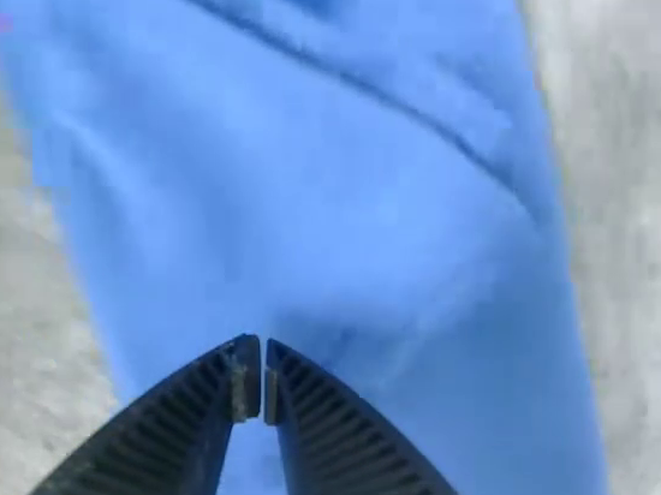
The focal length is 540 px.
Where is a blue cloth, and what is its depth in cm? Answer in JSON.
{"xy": [302, 160], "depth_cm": 12.4}
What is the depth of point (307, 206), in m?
0.128
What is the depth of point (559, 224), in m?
0.135
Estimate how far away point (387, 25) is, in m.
0.118
